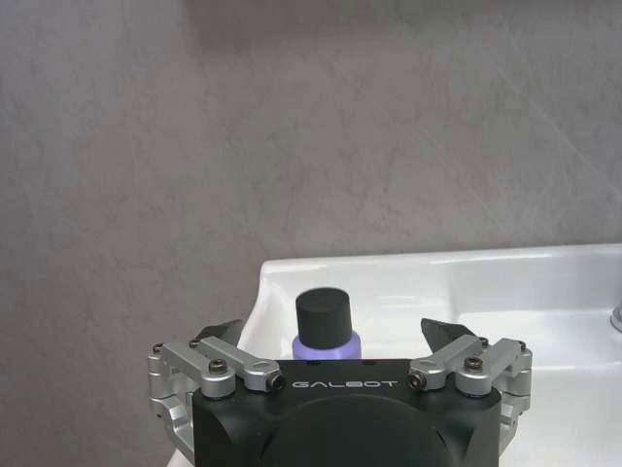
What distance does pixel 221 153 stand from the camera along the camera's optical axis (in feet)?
1.409

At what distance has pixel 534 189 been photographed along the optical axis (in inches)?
15.85

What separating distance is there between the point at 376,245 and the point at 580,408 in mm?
238

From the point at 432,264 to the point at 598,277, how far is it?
0.164 meters

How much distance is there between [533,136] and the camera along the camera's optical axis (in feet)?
1.271

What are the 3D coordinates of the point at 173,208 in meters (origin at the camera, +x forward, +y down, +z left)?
(0.457, -0.036, 0.165)

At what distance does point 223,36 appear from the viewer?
39.3cm

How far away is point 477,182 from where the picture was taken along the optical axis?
407 mm

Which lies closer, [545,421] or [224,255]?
[545,421]

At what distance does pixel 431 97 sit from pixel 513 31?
0.093 m

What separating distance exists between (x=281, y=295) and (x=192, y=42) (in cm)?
28.4

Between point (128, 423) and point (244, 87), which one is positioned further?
point (128, 423)

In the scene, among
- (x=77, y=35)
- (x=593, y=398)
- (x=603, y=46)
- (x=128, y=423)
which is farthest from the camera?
(x=128, y=423)

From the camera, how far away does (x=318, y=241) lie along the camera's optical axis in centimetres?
44.8

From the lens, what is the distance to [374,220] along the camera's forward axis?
1.419 feet

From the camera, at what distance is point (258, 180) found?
0.434 metres

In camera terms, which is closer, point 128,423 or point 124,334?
point 124,334

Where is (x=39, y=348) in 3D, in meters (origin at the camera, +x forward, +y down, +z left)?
(0.544, 0.157, 0.390)

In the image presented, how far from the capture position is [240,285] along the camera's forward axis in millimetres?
478

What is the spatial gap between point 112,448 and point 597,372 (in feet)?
2.145

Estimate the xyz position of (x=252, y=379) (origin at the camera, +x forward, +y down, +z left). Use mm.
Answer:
(135, 50, 21)

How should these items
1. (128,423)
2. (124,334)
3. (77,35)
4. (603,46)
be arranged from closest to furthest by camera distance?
(603,46), (77,35), (124,334), (128,423)

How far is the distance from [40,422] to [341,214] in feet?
1.881
